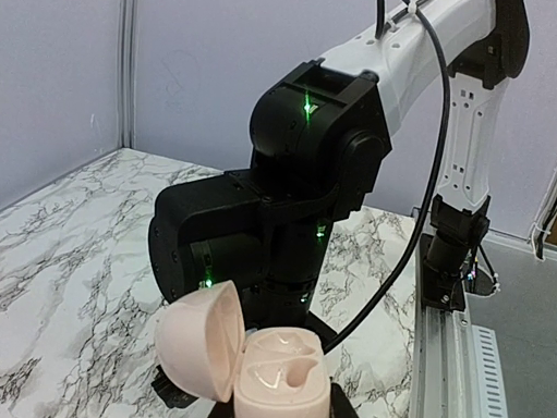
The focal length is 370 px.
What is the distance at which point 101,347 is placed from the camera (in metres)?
0.35

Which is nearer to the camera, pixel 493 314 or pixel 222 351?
pixel 222 351

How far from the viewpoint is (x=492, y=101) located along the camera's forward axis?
13.50 inches

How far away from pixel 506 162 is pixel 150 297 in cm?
69.0

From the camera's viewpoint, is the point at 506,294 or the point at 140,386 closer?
the point at 140,386

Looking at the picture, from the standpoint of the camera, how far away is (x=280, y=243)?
232 millimetres

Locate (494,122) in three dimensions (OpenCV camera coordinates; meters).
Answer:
(0.253, -0.102, 0.373)

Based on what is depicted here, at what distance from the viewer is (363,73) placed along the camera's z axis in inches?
8.37

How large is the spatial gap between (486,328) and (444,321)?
0.07 meters

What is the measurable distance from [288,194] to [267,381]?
0.16m

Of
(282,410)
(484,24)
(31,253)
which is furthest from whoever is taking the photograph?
(31,253)

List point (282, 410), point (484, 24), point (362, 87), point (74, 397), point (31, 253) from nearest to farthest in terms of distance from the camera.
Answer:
point (282, 410)
point (362, 87)
point (484, 24)
point (74, 397)
point (31, 253)

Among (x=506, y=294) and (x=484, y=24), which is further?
(x=506, y=294)

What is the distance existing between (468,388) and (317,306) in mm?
217

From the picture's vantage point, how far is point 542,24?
1.666ft

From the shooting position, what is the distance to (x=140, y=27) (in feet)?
2.54

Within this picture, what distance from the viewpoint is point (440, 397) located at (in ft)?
1.13

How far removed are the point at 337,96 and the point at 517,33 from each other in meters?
0.22

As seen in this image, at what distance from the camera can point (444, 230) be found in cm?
50.2

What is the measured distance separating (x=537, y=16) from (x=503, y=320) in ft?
1.80

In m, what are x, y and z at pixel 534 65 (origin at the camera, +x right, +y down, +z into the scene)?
(0.489, -0.273, 0.548)

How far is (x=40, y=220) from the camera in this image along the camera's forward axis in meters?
0.54

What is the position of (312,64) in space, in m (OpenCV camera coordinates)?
(0.023, -0.097, 0.234)
